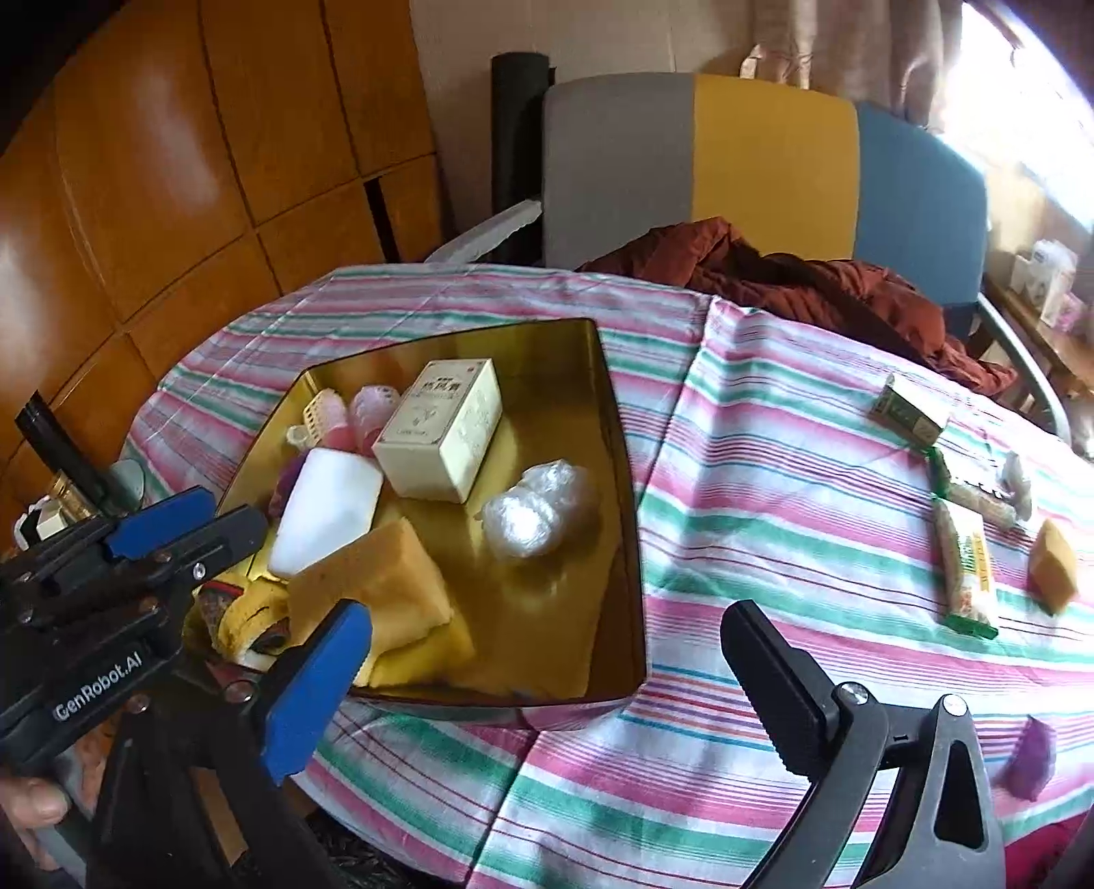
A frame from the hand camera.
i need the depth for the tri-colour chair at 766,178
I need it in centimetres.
63.3 cm
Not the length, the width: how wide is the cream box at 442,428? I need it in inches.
2.7 in
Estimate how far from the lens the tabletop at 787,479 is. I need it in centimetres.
25.4 cm
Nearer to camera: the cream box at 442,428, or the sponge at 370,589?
The sponge
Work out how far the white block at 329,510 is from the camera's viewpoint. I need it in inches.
9.6 in
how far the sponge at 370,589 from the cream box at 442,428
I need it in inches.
4.5 in
